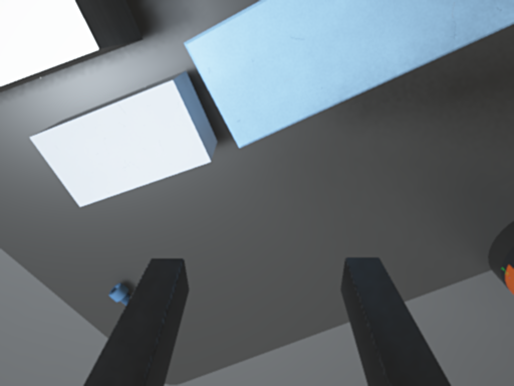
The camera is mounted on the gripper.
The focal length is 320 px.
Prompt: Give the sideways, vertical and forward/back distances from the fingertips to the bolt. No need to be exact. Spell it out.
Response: left eleven centimetres, down thirteen centimetres and forward eleven centimetres

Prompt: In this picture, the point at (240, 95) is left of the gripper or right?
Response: left

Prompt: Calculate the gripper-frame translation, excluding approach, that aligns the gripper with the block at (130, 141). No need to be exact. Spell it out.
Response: left seven centimetres and up zero centimetres

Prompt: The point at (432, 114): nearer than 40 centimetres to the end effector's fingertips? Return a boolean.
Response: true

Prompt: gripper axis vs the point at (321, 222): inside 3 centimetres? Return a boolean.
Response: false

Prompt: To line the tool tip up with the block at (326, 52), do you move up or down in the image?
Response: up

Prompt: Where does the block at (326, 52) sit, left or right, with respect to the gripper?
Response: right

